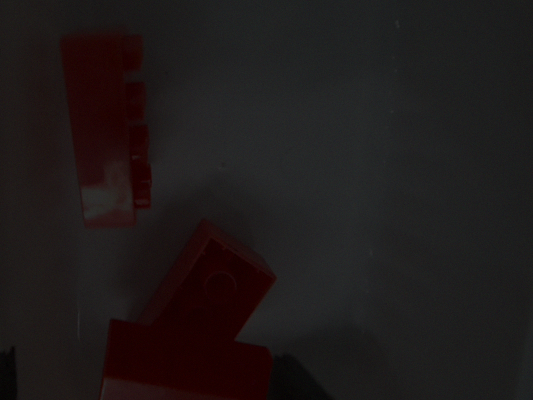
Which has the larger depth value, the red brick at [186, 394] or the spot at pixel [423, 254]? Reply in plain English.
The spot at pixel [423, 254] is the farther one.
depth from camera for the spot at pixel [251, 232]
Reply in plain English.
The camera is 182 mm from the spot at pixel [251, 232].
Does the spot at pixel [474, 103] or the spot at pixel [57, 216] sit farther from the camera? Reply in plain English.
Looks like the spot at pixel [474, 103].
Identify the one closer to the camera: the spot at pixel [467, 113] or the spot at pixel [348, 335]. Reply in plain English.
the spot at pixel [467, 113]
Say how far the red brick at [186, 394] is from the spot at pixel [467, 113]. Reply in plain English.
roughly 128 mm
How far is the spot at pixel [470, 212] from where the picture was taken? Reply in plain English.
162 mm.
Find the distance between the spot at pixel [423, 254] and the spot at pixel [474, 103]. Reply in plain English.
Approximately 55 mm.
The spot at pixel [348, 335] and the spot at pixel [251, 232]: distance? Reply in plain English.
Best guess: 65 mm.
